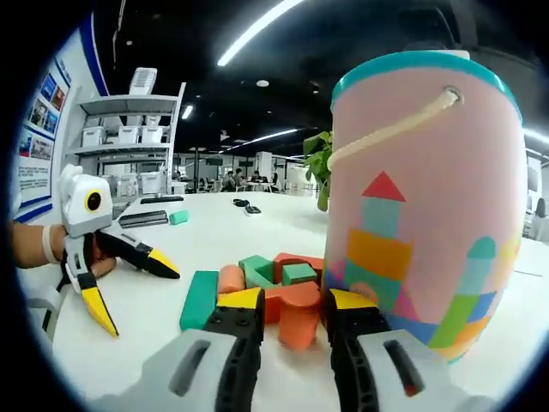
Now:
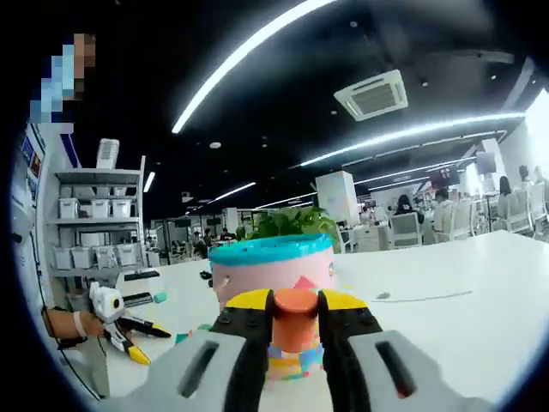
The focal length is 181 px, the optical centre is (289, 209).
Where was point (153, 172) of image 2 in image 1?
[191, 106]
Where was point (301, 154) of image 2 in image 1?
hidden
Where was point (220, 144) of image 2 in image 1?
[267, 83]
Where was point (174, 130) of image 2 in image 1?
[220, 63]
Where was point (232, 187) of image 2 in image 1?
[272, 131]
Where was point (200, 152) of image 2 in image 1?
[245, 89]
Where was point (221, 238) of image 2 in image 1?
[252, 179]
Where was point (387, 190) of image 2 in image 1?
hidden
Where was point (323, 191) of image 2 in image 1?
hidden
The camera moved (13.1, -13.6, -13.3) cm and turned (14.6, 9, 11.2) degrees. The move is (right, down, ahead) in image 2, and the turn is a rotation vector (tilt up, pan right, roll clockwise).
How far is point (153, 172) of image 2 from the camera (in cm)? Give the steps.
Same point in image 1: (191, 106)
Lens distortion: too large to triangulate
Estimated depth ≈ 338.6 cm
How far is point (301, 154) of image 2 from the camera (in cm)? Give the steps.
Same point in image 1: hidden, so can't triangulate
Estimated depth ≈ 406.2 cm
